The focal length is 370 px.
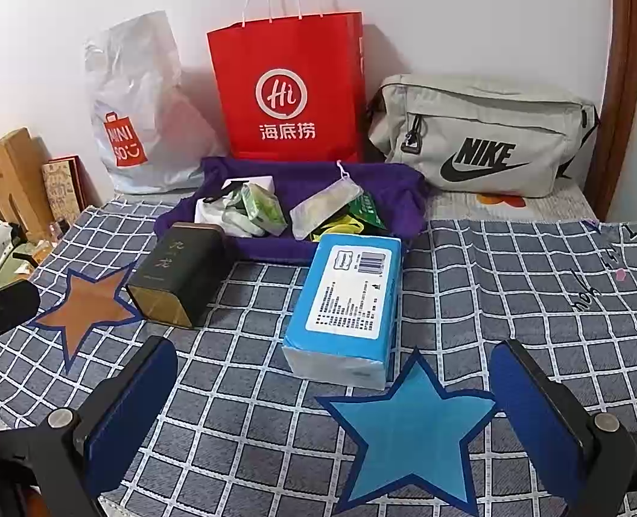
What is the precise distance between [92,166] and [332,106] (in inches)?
28.42

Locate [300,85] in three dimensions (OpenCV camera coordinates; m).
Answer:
(-0.029, -0.263, 0.524)

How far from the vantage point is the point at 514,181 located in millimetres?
518

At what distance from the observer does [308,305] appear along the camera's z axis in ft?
1.126

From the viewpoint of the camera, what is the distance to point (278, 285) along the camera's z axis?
0.442 metres

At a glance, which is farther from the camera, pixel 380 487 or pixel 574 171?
pixel 574 171

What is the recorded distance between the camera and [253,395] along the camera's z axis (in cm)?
33.1

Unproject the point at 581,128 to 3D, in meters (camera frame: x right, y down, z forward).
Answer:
(0.442, -0.213, 0.481)

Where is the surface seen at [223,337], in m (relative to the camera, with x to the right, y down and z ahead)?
(-0.104, 0.086, 0.391)

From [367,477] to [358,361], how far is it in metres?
0.100

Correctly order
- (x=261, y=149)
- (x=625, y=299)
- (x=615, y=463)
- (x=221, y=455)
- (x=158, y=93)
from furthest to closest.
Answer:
(x=261, y=149)
(x=158, y=93)
(x=625, y=299)
(x=221, y=455)
(x=615, y=463)

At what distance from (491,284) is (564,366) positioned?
0.134 m

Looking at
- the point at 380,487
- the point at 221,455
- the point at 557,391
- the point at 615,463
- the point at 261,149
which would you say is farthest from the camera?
the point at 261,149

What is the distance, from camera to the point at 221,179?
61.6 cm

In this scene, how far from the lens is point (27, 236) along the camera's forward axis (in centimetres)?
98.3

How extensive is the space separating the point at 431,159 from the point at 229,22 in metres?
0.448

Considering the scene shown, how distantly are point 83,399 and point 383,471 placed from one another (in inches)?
12.49

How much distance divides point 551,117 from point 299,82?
400 millimetres

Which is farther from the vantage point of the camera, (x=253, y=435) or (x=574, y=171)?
(x=574, y=171)

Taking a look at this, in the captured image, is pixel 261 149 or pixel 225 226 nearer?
pixel 225 226

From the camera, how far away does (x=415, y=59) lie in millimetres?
570

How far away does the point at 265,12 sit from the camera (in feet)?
1.829

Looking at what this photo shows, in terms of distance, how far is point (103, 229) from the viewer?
57.3cm
